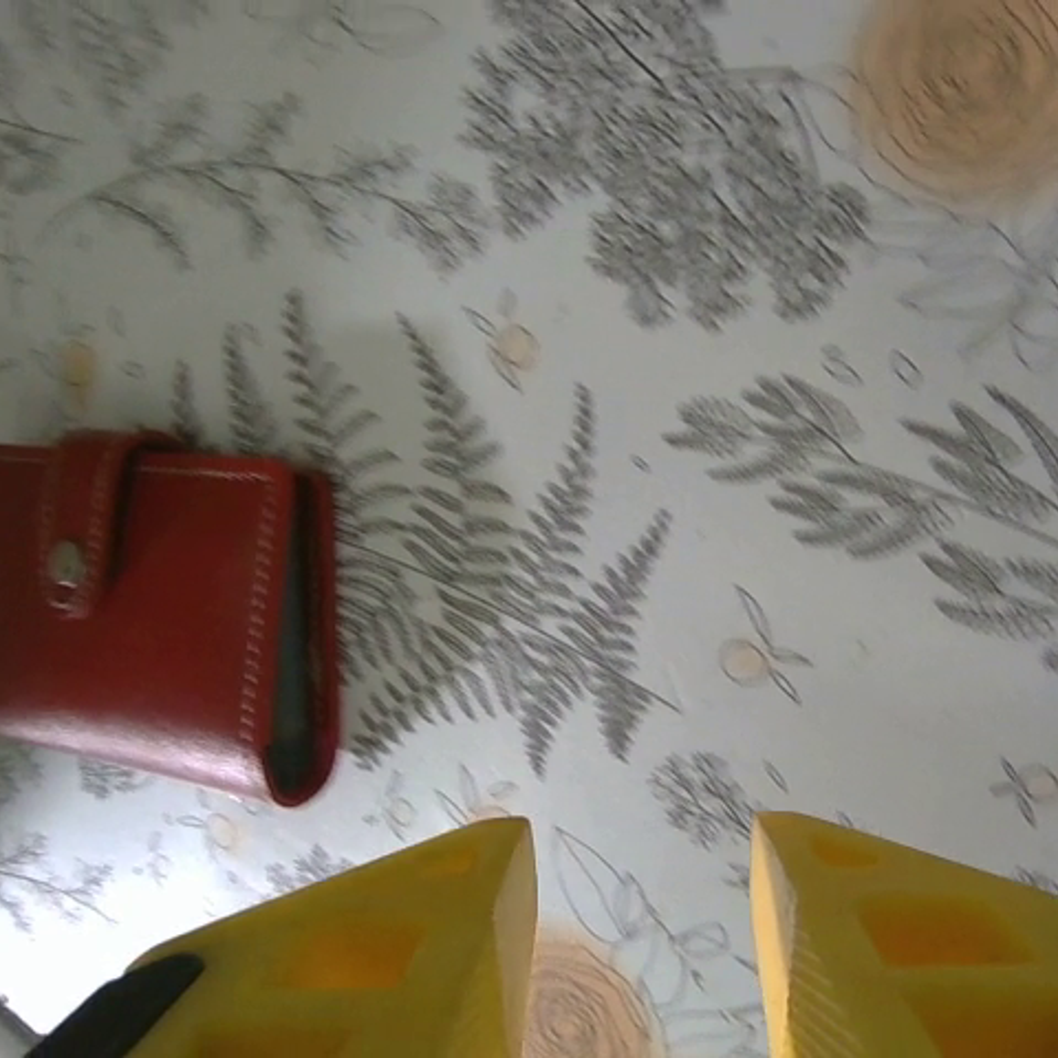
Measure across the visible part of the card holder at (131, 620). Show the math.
True span ≈ 7.4 cm
Opposite edges: (134, 767), (166, 437)
Span in the image = √((166 - 134)² + (767 - 437)²) = 332 px
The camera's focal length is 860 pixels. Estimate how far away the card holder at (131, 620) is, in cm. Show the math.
Distance from the camera = focal length × true span / span in the image = 860 × 7.4 / 332 = 19.2 cm
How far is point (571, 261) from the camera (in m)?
0.160
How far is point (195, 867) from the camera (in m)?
0.218
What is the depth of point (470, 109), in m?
0.164
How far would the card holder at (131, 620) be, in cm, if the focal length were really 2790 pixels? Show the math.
Distance from the camera = focal length × true span / span in the image = 2790 × 7.4 / 332 = 62.2 cm
